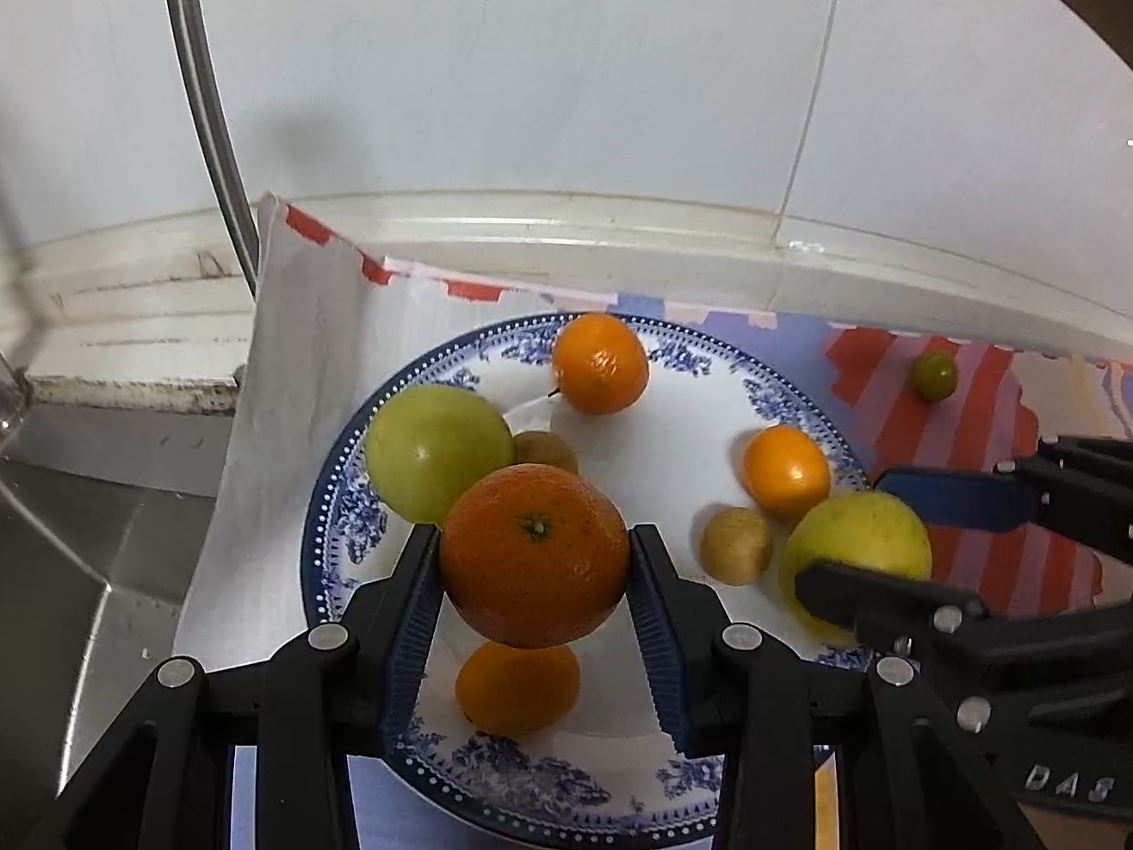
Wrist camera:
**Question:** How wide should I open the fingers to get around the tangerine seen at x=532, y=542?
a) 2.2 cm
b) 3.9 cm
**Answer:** b

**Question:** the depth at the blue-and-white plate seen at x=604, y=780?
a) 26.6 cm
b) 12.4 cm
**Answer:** b

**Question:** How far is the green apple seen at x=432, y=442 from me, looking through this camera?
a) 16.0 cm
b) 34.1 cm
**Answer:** a

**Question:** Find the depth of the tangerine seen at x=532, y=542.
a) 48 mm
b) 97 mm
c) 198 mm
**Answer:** b

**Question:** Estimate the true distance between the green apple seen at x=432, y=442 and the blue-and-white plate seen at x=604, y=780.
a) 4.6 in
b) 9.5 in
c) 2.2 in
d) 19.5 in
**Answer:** a

